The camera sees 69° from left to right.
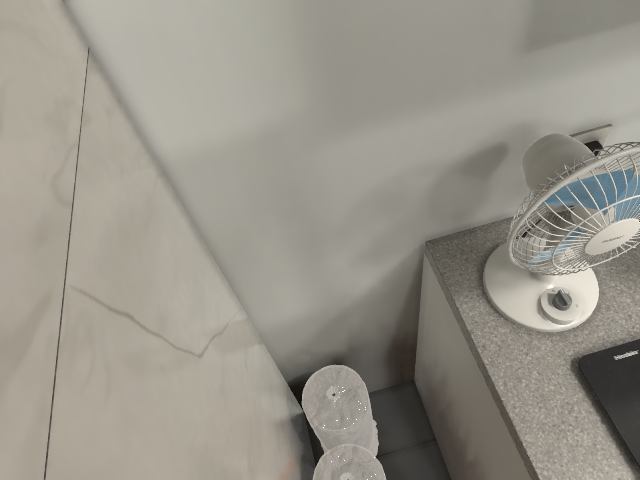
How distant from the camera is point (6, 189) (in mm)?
304

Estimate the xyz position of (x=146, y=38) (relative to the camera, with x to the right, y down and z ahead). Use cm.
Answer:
(-20.2, -23.5, 54.6)

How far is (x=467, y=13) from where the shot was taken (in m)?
0.620

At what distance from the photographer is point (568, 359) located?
83.7cm

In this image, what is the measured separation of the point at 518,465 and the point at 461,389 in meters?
0.260

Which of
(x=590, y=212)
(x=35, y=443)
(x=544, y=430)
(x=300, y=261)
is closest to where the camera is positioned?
(x=35, y=443)

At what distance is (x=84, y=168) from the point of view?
431 millimetres

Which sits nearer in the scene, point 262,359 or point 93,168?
point 93,168

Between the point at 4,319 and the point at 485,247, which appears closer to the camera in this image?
the point at 4,319

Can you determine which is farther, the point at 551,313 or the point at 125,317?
the point at 551,313

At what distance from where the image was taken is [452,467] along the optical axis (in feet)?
4.824

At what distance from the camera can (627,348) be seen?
817 millimetres

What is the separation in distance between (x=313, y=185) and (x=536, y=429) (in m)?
0.554

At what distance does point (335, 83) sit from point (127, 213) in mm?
334

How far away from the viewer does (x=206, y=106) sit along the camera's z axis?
63.5 cm

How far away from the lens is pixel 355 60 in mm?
635

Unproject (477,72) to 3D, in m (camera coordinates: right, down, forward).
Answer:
(0.236, -0.251, 0.701)

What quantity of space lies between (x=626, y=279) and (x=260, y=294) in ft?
2.429

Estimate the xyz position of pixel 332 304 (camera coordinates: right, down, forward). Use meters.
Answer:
(0.031, 0.159, 1.153)

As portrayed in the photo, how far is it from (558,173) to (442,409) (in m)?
0.920

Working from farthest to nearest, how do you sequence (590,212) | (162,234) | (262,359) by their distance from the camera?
(262,359) > (590,212) > (162,234)

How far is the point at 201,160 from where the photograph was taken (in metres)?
0.705

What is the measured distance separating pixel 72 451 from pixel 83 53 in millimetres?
414
